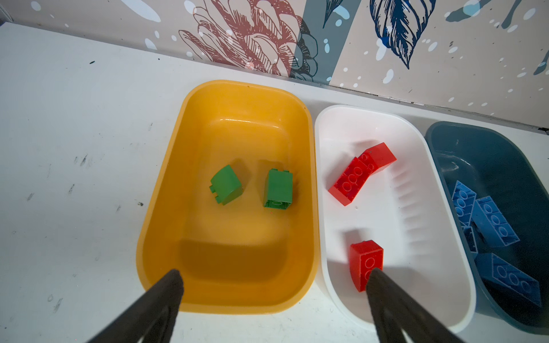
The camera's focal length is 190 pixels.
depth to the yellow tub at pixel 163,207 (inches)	7.7
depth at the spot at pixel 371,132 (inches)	12.1
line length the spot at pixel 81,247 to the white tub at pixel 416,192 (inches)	16.5
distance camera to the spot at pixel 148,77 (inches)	12.8
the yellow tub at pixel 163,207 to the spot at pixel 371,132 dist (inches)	11.9
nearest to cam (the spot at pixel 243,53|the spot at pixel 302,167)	spot at pixel 302,167
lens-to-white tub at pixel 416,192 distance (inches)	10.5
